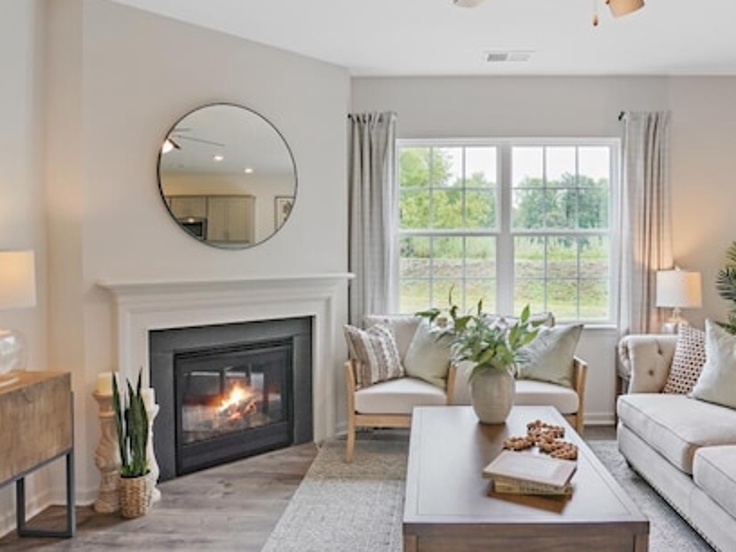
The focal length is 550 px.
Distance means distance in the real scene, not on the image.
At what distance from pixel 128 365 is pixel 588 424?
129 inches

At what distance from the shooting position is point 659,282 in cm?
391

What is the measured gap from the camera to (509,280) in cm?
443

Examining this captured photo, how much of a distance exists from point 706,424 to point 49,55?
3894 mm

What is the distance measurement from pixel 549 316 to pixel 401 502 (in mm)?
1728

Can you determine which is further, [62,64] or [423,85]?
[423,85]

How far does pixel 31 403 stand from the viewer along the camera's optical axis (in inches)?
99.2

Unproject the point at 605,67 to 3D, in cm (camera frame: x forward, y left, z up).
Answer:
(403, -180, 158)

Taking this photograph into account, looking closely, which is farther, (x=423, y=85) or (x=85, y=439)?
(x=423, y=85)

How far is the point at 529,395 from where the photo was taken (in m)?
3.48

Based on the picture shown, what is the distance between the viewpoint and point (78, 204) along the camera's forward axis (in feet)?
10.3

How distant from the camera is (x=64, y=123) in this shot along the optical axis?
3.12m

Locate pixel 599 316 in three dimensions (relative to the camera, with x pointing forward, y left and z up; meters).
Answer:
(4.38, -1.90, -0.33)

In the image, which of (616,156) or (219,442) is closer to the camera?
(219,442)

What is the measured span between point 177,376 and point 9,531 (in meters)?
1.06

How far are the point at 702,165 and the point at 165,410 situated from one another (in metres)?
4.26

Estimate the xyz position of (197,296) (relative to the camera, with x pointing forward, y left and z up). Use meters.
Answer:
(3.47, 1.02, -0.12)

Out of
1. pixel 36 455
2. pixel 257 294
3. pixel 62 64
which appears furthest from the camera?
pixel 257 294

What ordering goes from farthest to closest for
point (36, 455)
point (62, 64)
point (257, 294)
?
point (257, 294)
point (62, 64)
point (36, 455)

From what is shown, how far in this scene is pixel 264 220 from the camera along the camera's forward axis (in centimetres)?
377

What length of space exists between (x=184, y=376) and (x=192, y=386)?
3.8 inches

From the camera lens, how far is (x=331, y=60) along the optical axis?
401 centimetres

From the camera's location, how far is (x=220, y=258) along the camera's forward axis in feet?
11.9
